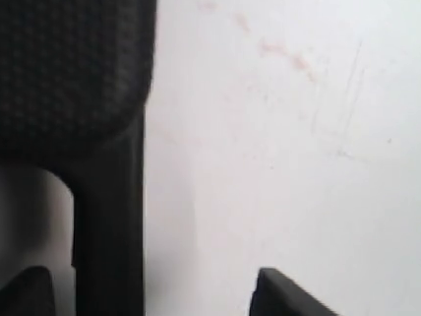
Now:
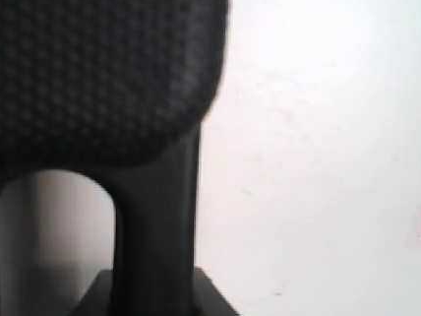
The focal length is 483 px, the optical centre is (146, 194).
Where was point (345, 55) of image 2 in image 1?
out of view
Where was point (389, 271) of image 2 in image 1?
out of view
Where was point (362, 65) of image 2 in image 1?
out of view
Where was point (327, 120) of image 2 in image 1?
out of view
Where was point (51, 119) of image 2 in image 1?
moved
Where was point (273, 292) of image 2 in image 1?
out of view
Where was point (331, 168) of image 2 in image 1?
out of view
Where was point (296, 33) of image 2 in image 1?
out of view
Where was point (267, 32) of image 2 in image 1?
out of view
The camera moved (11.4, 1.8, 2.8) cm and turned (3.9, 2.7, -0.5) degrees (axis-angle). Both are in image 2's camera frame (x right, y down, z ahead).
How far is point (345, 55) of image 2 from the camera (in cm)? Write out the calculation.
In image 1: out of view, so can't triangulate
Depth by eye ≈ 14.7 cm
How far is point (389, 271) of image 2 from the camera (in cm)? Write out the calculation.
In image 1: out of view, so can't triangulate
Depth by eye ≈ 16.7 cm
